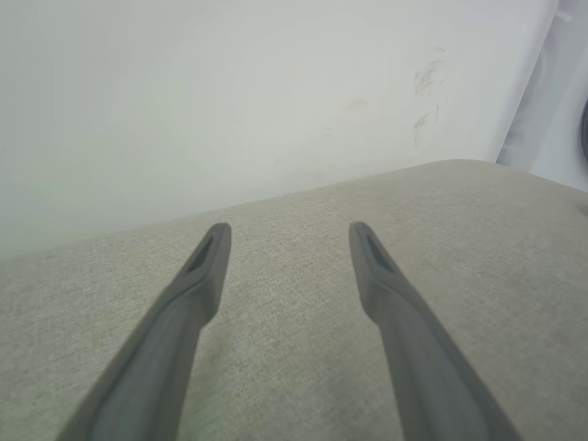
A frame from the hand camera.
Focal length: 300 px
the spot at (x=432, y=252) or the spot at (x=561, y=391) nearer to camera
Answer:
the spot at (x=561, y=391)
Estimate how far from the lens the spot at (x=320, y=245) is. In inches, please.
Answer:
9.1 inches
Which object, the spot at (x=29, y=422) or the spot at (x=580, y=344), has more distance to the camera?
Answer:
the spot at (x=580, y=344)
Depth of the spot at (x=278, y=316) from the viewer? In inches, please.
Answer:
6.6 inches
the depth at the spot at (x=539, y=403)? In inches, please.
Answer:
5.1 inches
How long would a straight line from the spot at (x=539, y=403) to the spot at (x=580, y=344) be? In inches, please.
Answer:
2.3 inches
